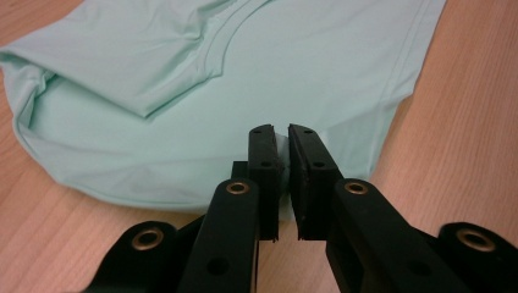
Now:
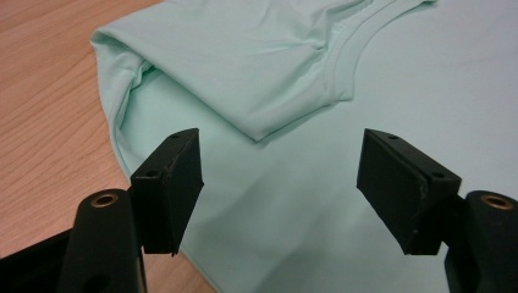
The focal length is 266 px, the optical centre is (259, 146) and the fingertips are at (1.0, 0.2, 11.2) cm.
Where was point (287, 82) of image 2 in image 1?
[167, 69]
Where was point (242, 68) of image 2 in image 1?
[130, 64]
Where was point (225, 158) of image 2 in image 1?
[118, 133]
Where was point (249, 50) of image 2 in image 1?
[136, 49]
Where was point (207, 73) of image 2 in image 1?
[101, 73]
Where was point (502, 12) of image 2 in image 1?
out of view
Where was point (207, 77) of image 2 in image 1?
[101, 75]
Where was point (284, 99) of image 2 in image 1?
[164, 83]
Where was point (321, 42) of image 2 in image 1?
[197, 34]
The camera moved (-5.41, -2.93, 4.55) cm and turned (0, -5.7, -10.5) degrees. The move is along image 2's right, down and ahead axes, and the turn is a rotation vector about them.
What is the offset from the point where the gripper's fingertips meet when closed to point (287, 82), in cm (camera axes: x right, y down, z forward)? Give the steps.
Match in image 1: (167, 69)
Lens distortion: small
Corrected for the turn = (167, 69) rotated by (0, 5.7, 10.5) degrees = (211, 58)
Shift in x = 211 − 287 = -76 px
Pixels from centre = 211 − 259 = -48 px
Depth = (focal length × move right − pixels from centre × move ahead) / shift = (266 × (-5.41) − (-48) × 4.55) / (-76) = (-1439.06 − (-218.4)) / (-76) = -1220.66 / (-76) = 16.1 cm
Right of the camera = (x − centre x) × depth / focal length = (287 − 259) × 16.1 / 266 = 1.7 cm
Down from the camera = (y − centre y) × depth / focal length = (82 − 146) × 16.1 / 266 = -3.9 cm
From the fingertips = (right, down, depth) − fingertips = (1.7, -3.9, 16.1) − (1.0, 0.2, 11.2) = (0.7, -4.1, 4.9) cm
Is that point where the fingertips would close? no
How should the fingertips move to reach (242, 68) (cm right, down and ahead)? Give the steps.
Match in image 1: (130, 64)
Lens distortion: small
Corrected for the turn = (130, 64) rotated by (0, 5.7, 10.5) degrees = (177, 48)
Shift in x = 177 − 242 = -65 px
Pixels from centre = 177 − 259 = -82 px
Depth = (focal length × move right − pixels from centre × move ahead) / shift = (266 × (-5.41) − (-82) × 4.55) / (-65) = (-1439.06 − (-373.1)) / (-65) = -1065.96 / (-65) = 16.4 cm
Right of the camera = (x − centre x) × depth / focal length = (242 − 259) × 16.4 / 266 = -1.0 cm
Down from the camera = (y − centre y) × depth / focal length = (68 − 146) × 16.4 / 266 = -4.8 cm
From the fingertips = (right, down, depth) − fingertips = (-1.0, -4.8, 16.4) − (1.0, 0.2, 11.2) = (-2.0, -5.0, 5.2) cm
Is that point where the fingertips would close? no
